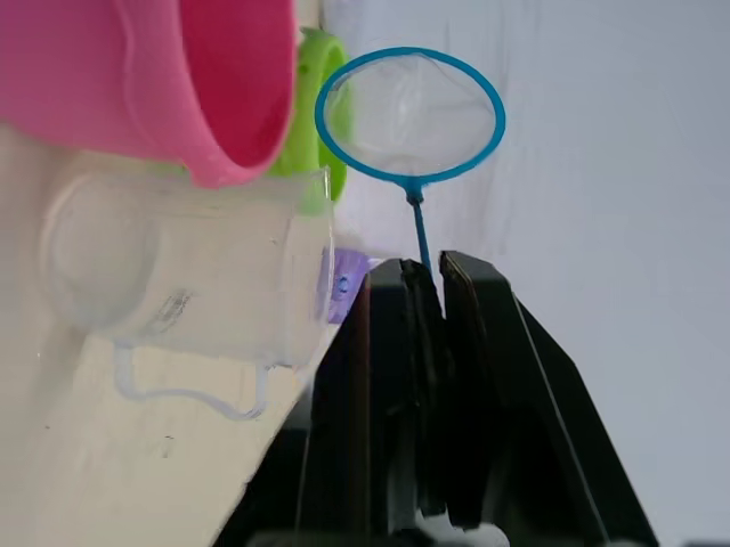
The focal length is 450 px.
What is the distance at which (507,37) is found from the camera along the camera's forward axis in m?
0.558

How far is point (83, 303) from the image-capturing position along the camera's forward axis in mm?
186

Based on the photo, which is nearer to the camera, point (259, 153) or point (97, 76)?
point (97, 76)

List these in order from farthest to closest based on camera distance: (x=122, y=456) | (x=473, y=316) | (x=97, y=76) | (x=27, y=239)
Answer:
(x=122, y=456) > (x=27, y=239) > (x=97, y=76) > (x=473, y=316)

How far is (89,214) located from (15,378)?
2.67 inches

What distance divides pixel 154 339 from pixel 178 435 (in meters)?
0.115

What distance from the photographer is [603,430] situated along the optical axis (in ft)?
0.197

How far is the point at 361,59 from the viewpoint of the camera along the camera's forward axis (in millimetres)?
179

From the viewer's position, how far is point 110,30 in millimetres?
110

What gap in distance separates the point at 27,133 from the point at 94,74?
0.196ft

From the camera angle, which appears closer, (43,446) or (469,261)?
(469,261)

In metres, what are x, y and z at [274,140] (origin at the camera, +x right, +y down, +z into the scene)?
(-0.039, -0.055, 0.192)

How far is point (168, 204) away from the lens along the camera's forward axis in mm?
186

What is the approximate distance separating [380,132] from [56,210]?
0.130m

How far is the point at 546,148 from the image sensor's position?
583mm

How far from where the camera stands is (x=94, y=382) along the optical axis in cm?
20.2

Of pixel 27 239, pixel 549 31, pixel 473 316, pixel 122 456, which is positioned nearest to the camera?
pixel 473 316

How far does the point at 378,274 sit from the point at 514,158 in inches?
22.29

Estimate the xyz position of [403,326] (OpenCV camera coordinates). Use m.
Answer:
(0.006, 0.009, 0.067)

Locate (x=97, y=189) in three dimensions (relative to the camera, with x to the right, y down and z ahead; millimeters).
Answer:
(-112, -33, 184)

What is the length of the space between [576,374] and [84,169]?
0.198m

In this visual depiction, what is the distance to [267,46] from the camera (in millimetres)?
192
